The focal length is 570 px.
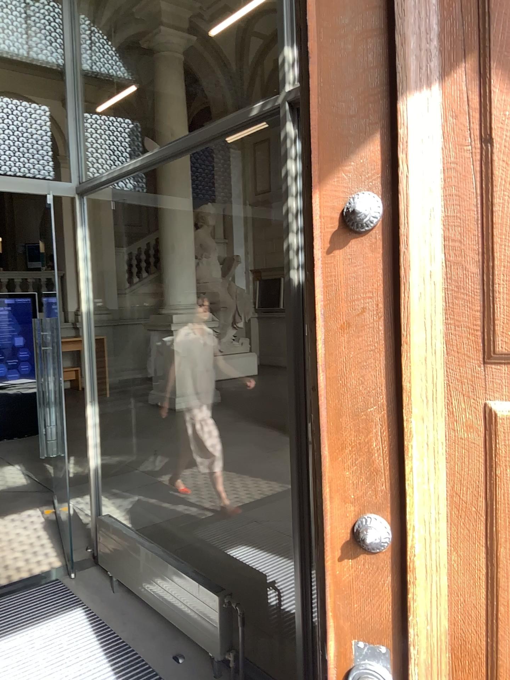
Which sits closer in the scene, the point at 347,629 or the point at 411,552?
the point at 411,552

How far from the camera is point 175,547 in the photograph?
2973mm

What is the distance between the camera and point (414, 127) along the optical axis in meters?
0.85

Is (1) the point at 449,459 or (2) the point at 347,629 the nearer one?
(1) the point at 449,459

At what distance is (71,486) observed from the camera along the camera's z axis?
4.96 m

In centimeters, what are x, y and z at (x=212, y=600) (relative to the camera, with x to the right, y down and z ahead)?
(-18, 116, 246)

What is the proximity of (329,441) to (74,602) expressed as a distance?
273 centimetres

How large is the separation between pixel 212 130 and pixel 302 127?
1.47 metres

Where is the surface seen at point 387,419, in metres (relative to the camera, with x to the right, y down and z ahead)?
(0.22, 0.14, 0.91)

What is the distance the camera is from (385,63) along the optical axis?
0.86 m

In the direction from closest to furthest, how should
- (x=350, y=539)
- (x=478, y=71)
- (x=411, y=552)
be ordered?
1. (x=478, y=71)
2. (x=411, y=552)
3. (x=350, y=539)

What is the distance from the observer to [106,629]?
282cm

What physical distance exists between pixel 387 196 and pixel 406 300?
6.5 inches

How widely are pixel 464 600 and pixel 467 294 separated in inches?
18.9

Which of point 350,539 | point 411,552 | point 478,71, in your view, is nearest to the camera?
point 478,71

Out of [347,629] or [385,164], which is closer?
[385,164]

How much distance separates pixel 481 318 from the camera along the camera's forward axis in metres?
0.84

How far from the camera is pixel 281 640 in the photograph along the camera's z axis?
8.75ft

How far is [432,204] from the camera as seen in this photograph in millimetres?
857

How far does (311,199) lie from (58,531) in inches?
150

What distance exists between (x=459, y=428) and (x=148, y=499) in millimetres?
4060

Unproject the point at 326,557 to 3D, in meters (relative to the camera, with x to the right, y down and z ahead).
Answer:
(0.13, 0.39, 0.98)

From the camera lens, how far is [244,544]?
377 cm
